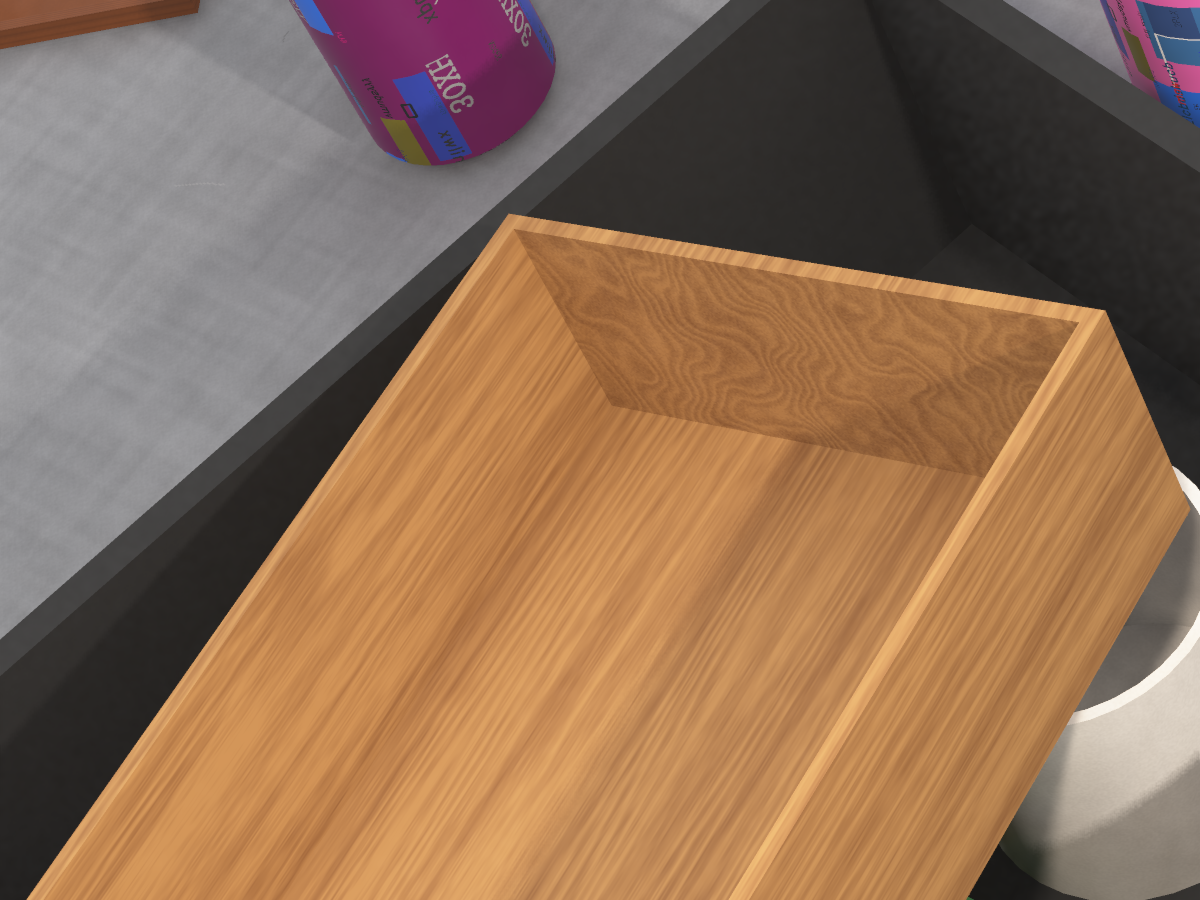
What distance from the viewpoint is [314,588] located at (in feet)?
3.22

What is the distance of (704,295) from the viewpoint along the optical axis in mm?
997

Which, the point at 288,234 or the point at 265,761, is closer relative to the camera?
the point at 265,761

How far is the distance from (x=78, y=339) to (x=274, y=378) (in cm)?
7.2

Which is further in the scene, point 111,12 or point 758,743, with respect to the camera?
point 111,12

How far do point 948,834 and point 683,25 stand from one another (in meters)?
0.39

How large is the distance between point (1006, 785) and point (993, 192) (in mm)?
240

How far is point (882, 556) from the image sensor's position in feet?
3.25

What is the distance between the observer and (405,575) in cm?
100.7

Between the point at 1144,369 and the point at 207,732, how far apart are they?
11.15 inches

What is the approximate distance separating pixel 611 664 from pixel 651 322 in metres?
0.08

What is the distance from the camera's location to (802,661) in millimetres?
978

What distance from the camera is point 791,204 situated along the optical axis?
3.622 feet

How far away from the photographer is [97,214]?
1279 millimetres

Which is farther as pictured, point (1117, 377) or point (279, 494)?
point (279, 494)

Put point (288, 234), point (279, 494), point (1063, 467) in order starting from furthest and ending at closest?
point (288, 234) → point (279, 494) → point (1063, 467)

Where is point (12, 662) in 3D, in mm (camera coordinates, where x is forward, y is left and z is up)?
(1019, 141, -51)

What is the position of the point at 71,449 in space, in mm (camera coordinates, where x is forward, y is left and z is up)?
(1225, 152, 0)

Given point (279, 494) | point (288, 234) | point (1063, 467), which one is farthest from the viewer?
point (288, 234)

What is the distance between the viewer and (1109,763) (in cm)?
96.4

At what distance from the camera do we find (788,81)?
1080mm

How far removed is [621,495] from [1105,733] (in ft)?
0.48

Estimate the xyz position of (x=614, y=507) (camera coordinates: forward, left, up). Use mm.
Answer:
(1036, -4, -14)
